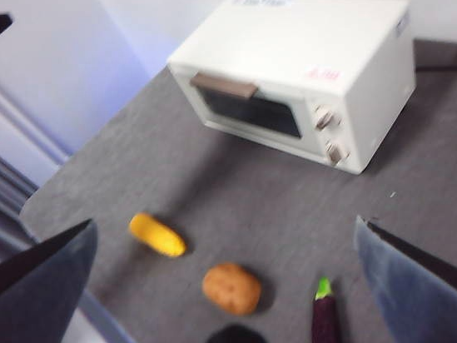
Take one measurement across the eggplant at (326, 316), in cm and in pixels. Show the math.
True size ~ 3.3 cm
Opposite edges: (312, 316), (338, 316)
Size in pixels = 338 - 312 = 26 px
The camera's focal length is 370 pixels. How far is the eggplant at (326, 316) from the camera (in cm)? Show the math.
Distance = focal length * true size / size in pixels = 370 * 3.3 / 26 = 47.0 cm
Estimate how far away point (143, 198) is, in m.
0.78
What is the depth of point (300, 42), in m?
0.57
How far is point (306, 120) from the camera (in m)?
0.57
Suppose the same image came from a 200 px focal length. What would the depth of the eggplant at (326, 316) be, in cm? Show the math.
Distance = focal length * true size / size in pixels = 200 * 3.3 / 26 = 25.4 cm
